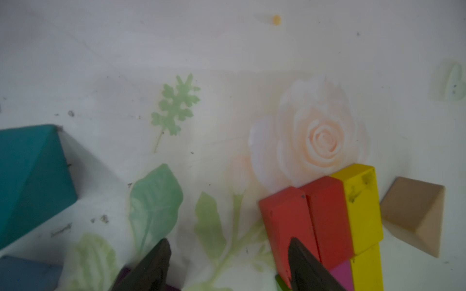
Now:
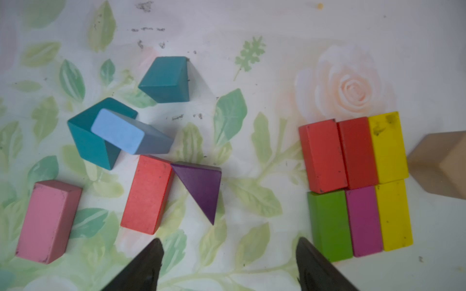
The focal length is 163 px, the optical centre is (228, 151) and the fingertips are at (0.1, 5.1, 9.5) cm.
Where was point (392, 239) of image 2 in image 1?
out of view
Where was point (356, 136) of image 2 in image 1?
[330, 207]
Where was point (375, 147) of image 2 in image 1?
[350, 215]
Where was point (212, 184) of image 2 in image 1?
out of view
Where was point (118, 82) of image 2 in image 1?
out of view
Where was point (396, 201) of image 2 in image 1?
[371, 268]
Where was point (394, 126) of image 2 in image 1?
[370, 186]
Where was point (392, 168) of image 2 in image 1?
[367, 234]
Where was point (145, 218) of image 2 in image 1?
out of view
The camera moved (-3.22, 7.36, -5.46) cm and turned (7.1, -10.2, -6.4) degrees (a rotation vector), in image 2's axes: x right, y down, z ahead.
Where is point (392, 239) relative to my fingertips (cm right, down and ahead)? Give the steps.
Same point in image 1: out of view, so can't triangulate
Depth by eye ≈ 15.3 cm
Right of the camera ≈ 15.4 cm
Down from the camera ≈ 7.6 cm
Offset = (right, down, depth) − fingertips = (15.4, 7.6, 15.3) − (0.1, 5.1, 9.5) = (15.3, 2.5, 5.8) cm
Between the fingers? no
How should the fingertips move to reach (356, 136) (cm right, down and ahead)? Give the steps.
Same point in image 1: (330, 207)
Lens distortion: small
With the camera's turn undone = (330, 207) rotated by (-7.1, 10.2, 6.4) degrees = (374, 257)
Parallax in y = 257 − 136 = 121 px
Pixels from centre = 257 − 151 = 106 px
Depth = (focal length × move down − pixels from centre × move ahead) / parallax = (163 × 7.36 − 106 × (-5.46)) / 121 = (1199.68 − (-578.76)) / 121 = 1778.44 / 121 = 14.7 cm
Right of the camera = (x − centre x) × depth / focal length = (356 − 228) × 14.7 / 163 = 11.5 cm
Down from the camera = (y − centre y) × depth / focal length = (136 − 151) × 14.7 / 163 = -1.4 cm
Offset = (right, down, depth) − fingertips = (11.5, -1.4, 14.7) − (0.1, 5.1, 9.5) = (11.4, -6.5, 5.2) cm
Between the fingers? no
